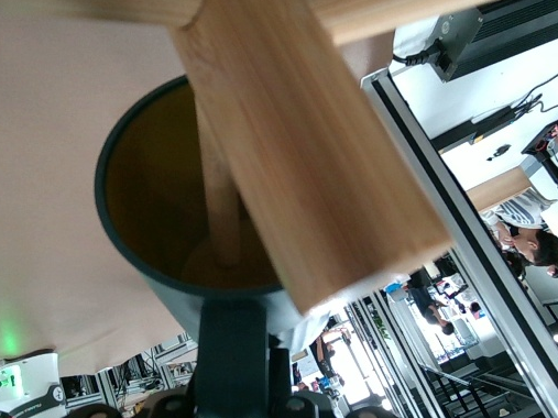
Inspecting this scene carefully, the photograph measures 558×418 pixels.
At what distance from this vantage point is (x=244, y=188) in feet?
0.24

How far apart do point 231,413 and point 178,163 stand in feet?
0.28

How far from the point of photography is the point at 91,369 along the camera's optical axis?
5.192ft

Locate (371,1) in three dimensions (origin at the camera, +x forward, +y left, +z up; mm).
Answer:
(76, -16, 36)

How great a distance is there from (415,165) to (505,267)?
0.16 metres

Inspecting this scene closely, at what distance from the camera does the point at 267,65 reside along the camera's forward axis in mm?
72

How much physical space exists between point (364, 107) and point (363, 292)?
29mm

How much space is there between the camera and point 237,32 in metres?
0.07

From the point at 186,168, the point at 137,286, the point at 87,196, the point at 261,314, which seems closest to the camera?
the point at 261,314

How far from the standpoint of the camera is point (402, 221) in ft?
0.21

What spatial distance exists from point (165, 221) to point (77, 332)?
109.1 cm

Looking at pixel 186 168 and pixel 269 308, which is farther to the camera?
pixel 186 168

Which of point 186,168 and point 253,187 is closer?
point 253,187

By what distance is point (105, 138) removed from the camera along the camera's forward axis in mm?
463

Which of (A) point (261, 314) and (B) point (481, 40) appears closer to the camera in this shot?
(A) point (261, 314)

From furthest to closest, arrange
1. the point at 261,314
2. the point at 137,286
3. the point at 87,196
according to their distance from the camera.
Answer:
the point at 137,286, the point at 87,196, the point at 261,314

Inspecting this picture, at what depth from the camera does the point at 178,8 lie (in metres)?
0.07

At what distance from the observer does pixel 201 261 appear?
0.582 ft

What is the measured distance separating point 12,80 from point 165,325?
1225 mm

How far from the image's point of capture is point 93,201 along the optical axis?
1.859 feet

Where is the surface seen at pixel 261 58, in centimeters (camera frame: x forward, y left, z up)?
(7.2, 0.3, 2.5)

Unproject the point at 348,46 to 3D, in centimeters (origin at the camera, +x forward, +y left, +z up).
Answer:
(51.0, -8.1, 19.0)
